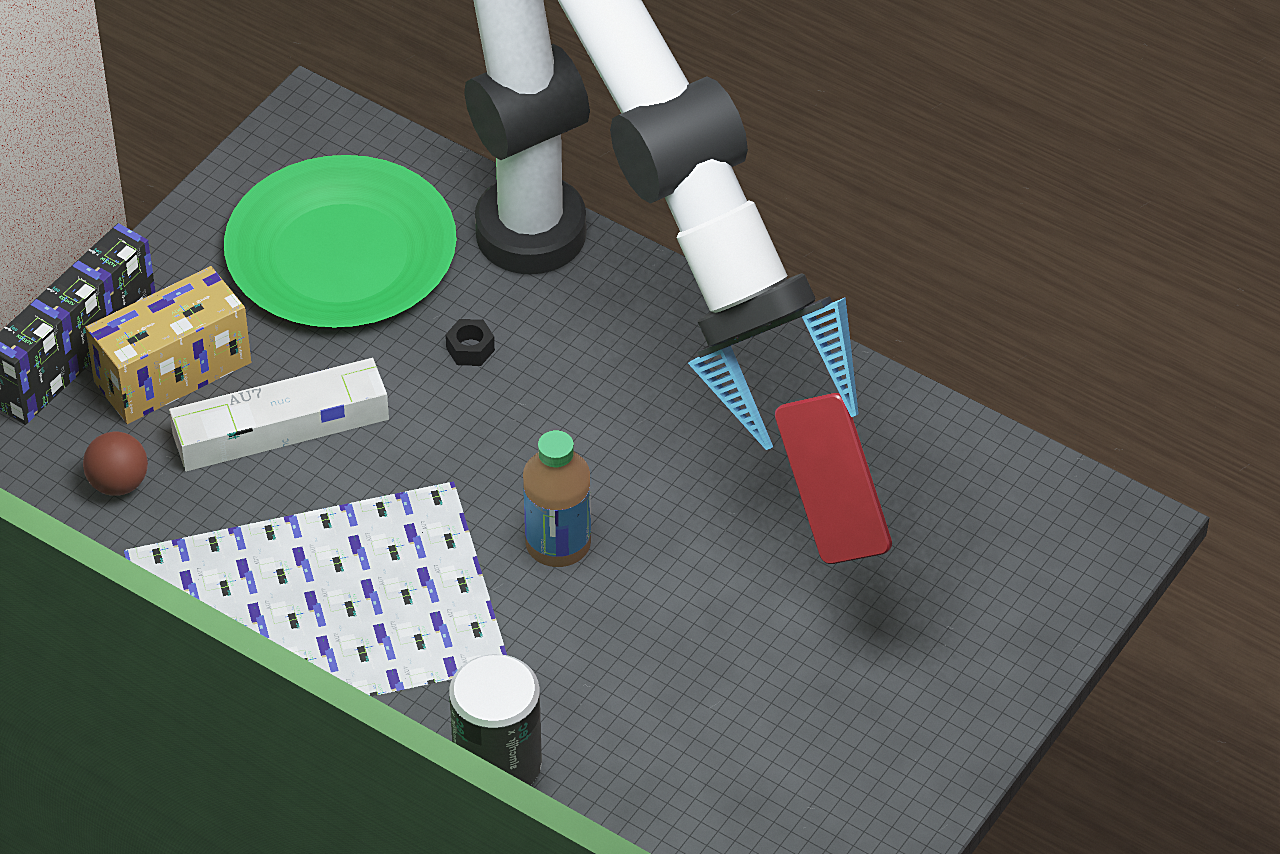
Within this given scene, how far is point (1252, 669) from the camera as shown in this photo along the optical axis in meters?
4.235

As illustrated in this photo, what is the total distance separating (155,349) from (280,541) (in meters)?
0.208

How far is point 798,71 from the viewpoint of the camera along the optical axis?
4.797 metres

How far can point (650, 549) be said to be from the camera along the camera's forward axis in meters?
3.510

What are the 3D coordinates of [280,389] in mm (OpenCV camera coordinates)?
(-321, -34, 3579)

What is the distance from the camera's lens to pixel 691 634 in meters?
3.451

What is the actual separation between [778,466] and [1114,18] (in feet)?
4.795

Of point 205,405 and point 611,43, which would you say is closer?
point 611,43

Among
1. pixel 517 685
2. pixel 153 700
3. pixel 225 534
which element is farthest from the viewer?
pixel 225 534

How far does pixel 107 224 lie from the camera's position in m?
4.270

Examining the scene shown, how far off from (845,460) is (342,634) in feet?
1.544

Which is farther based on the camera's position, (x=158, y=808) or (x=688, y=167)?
(x=688, y=167)

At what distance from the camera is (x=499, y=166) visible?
365.3 centimetres

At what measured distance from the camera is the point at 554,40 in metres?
4.831

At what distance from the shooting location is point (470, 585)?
348.5 centimetres

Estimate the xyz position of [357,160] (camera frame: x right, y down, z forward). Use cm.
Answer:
(-26.6, -25.1, 377.9)

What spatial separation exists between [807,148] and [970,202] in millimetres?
206
